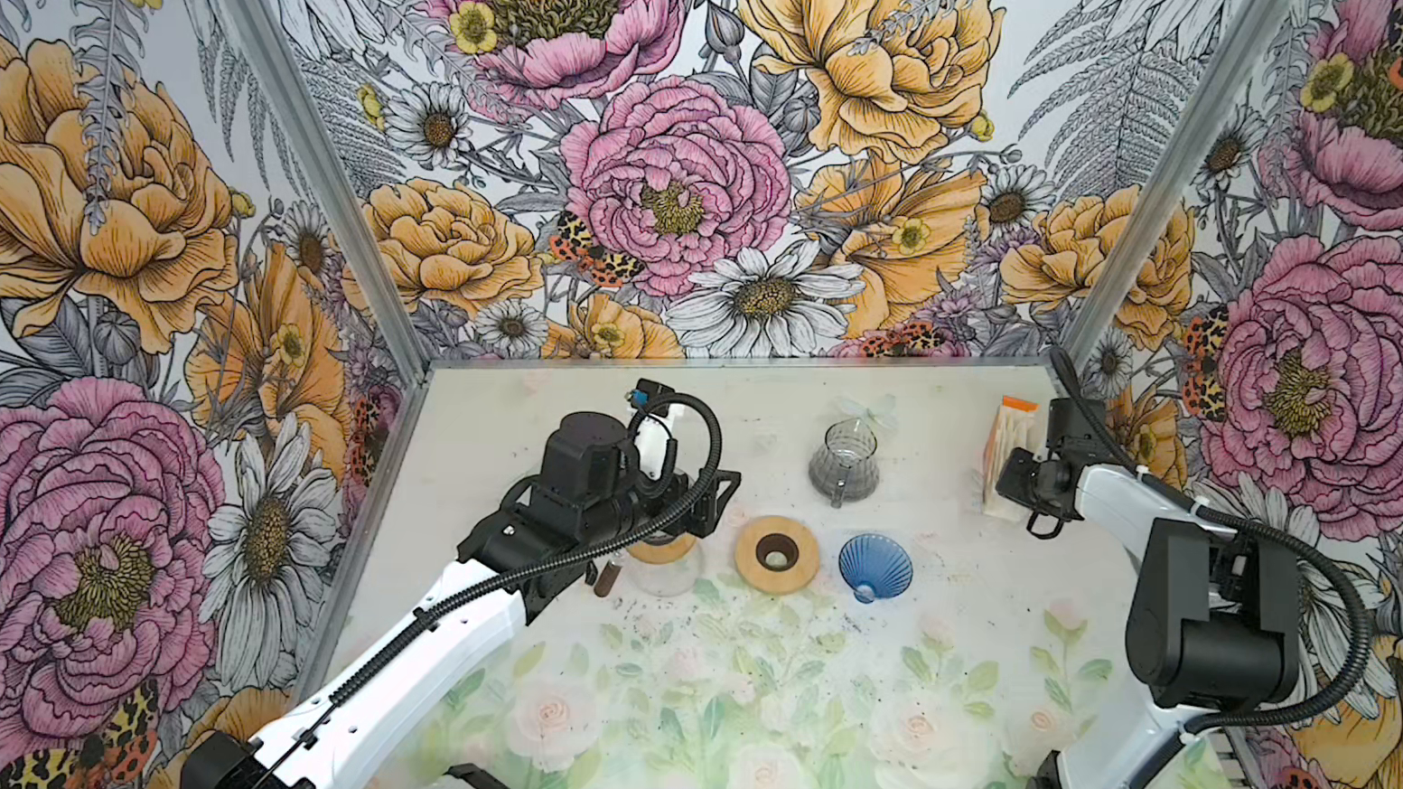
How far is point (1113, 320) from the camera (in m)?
1.161
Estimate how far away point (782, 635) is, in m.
0.916
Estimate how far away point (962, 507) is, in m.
1.056
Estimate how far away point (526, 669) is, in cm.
88.5
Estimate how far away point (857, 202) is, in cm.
103.9
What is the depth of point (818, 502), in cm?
104.9
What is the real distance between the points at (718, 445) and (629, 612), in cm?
46.1
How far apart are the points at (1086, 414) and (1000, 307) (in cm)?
52.9
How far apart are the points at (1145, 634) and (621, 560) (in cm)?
57.2
